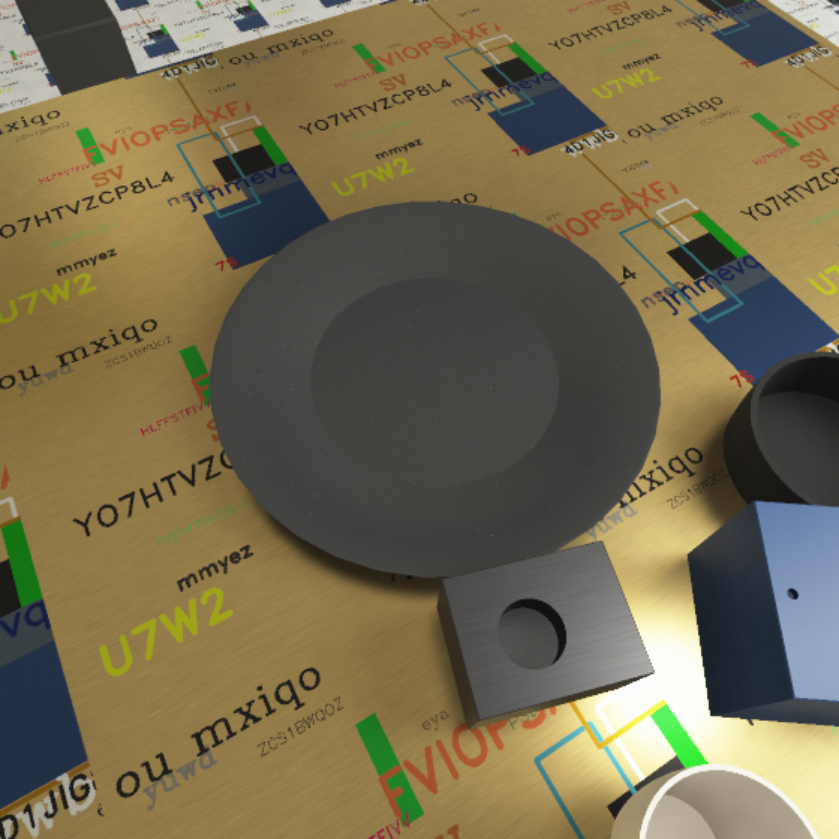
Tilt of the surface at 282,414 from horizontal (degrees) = 17
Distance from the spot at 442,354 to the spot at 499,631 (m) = 0.182
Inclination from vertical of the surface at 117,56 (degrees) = 0
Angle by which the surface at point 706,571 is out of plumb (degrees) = 0
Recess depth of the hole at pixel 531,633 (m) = 0.017
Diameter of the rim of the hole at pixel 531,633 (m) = 0.030
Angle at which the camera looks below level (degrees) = 60
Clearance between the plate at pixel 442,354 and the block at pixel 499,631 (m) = 0.006
